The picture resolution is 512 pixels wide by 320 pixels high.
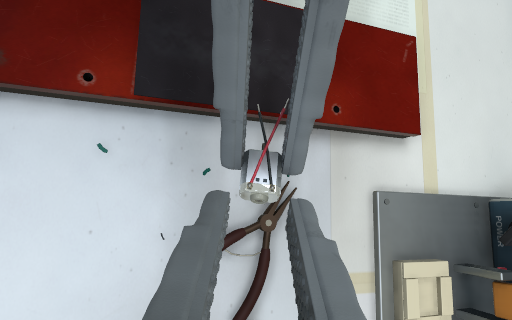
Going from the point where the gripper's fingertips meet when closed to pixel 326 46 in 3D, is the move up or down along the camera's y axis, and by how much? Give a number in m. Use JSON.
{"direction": "up", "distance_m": 0.069}

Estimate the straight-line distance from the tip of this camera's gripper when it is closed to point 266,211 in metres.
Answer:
0.11

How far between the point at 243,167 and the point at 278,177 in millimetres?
19

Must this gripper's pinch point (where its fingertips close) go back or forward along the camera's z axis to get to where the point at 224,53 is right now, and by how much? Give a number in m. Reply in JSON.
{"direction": "back", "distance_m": 0.030}

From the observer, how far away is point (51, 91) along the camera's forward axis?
0.23 m

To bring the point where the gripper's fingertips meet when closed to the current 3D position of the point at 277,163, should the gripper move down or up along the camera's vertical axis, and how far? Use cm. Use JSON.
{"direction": "up", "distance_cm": 2.3}

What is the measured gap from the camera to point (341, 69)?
30.1 centimetres

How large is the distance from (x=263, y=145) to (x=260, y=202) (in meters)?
0.03

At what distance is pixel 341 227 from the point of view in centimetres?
30.7

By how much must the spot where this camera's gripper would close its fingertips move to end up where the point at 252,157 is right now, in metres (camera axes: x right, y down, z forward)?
(-0.003, -0.026, 0.010)

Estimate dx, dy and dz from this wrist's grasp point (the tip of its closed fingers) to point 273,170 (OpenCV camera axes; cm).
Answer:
(0.8, -1.9, 0.7)

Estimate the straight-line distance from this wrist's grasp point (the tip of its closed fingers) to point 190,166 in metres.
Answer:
0.12

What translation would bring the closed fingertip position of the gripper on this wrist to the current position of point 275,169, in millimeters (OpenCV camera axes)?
(9, -20, 8)

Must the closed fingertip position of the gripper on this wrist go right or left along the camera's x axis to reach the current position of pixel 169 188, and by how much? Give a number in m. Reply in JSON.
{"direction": "left", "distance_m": 0.067}

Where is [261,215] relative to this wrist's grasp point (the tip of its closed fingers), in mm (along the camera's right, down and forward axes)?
(3, 21, 113)

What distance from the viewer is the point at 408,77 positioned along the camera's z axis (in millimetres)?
327

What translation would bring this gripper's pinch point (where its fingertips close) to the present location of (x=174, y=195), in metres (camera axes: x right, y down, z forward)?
(-0.064, 0.003, 0.095)

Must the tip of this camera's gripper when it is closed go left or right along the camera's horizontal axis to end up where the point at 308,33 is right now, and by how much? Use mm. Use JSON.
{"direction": "right", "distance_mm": 19}

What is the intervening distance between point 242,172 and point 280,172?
0.02 m

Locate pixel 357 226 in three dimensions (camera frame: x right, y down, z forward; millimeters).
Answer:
(93, 61, 313)
